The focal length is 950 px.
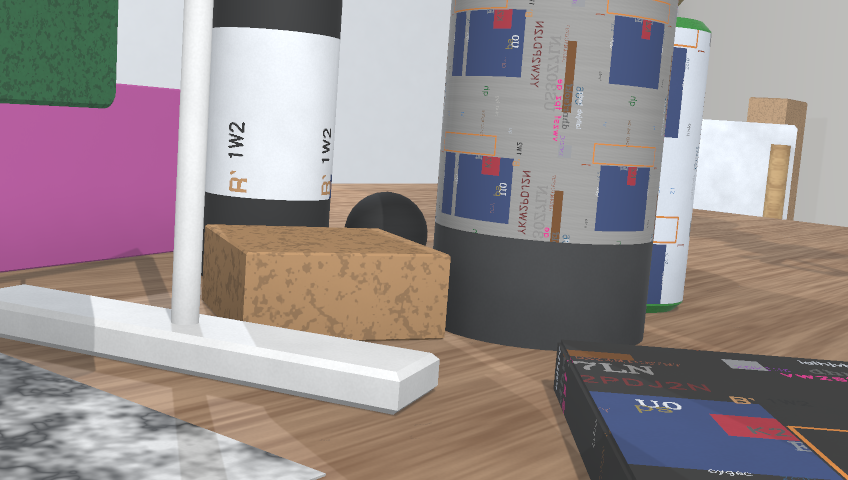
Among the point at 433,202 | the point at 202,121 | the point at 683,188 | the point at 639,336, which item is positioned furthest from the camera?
the point at 433,202

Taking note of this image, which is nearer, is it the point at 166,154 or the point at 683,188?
the point at 683,188

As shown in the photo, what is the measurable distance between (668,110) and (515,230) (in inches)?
4.75

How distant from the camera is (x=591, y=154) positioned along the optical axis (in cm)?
33.9

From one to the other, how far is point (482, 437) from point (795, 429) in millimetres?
75

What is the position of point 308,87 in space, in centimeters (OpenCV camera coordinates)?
(-5.2, -6.9, 42.7)

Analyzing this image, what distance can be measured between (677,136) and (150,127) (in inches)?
10.30

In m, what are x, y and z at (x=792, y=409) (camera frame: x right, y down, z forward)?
(0.091, 0.042, 0.234)

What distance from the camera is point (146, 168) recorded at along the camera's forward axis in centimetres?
48.8

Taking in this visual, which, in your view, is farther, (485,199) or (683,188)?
(683,188)

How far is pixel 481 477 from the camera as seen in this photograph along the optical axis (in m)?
0.22

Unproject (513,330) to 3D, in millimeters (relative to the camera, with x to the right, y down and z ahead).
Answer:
(33, 33, 348)

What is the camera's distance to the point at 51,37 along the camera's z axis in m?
0.20

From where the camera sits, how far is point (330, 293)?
0.33 m

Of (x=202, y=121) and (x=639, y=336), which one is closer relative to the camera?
(x=202, y=121)

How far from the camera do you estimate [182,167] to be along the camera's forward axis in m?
0.29

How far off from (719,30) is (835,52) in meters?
0.61

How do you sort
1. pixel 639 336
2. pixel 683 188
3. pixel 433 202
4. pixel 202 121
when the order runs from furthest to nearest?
pixel 433 202 > pixel 683 188 > pixel 639 336 > pixel 202 121

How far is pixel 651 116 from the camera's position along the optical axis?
1.151ft

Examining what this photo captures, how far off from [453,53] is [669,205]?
0.13 metres

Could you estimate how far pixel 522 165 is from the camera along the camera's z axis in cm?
34.1

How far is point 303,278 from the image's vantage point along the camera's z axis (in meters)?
0.33
